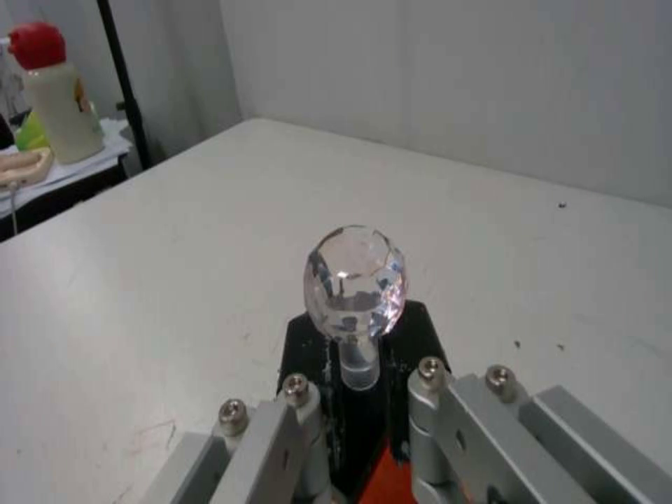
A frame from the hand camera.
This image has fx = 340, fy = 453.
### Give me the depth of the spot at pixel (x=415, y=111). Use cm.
approx. 37.6 centimeters

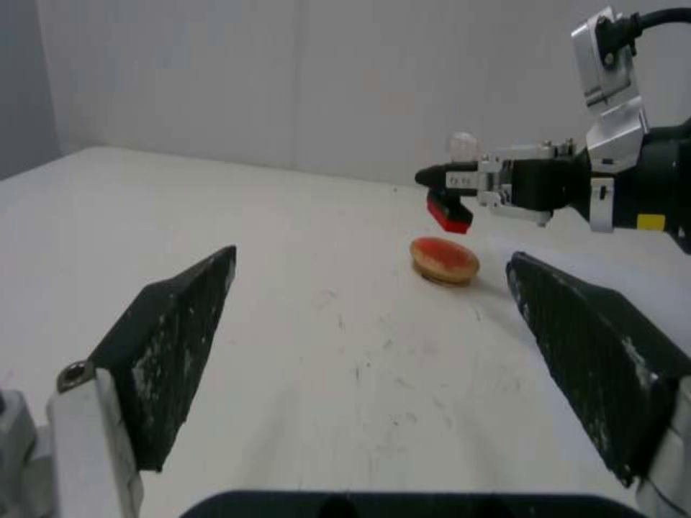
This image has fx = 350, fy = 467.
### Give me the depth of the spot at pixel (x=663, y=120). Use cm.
approx. 55.4 centimeters

